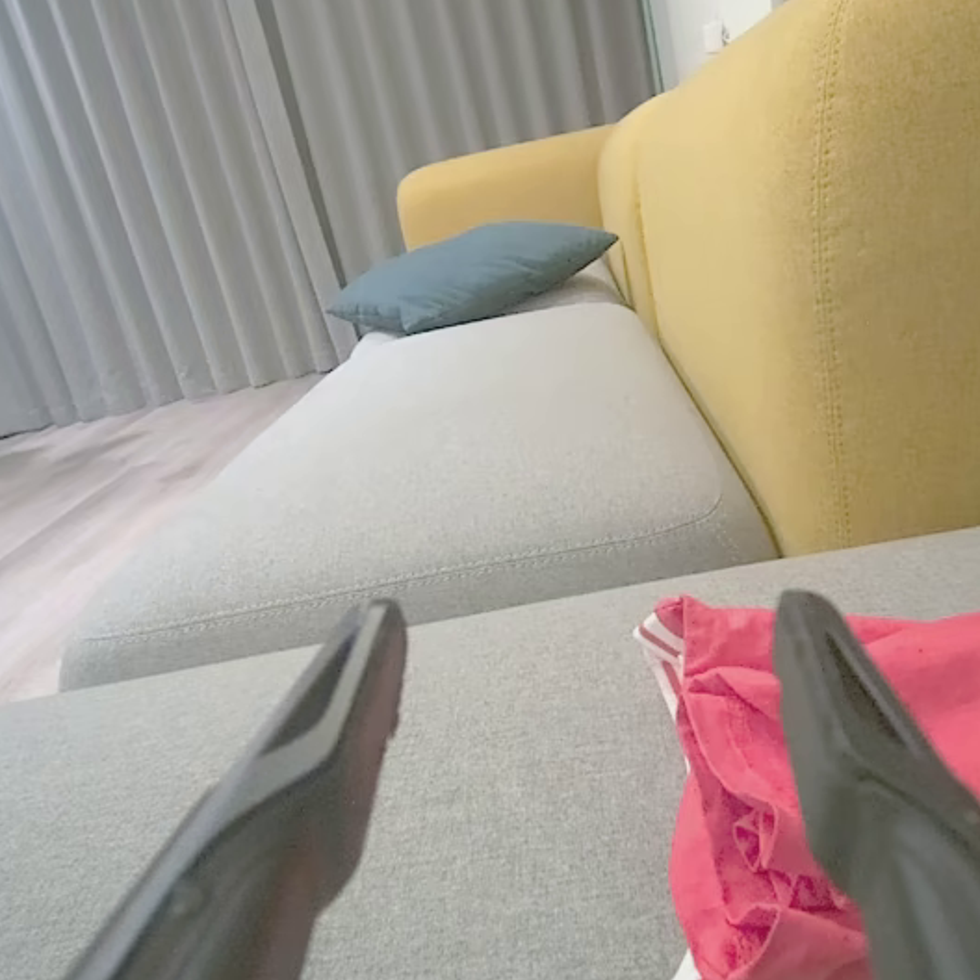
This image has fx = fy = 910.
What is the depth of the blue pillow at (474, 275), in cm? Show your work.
Real span ≈ 53.5 cm
Opposite edges: (349, 320), (601, 230)
Span in pixels = sqrt((601 - 349)^2 + (320 - 230)^2) = 268 px
Distance = focal length * real span / span in pixels = 910 * 53.5 / 268 = 181.7 cm
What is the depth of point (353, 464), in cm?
82.8
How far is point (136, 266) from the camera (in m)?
3.67
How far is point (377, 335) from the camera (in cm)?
187.0
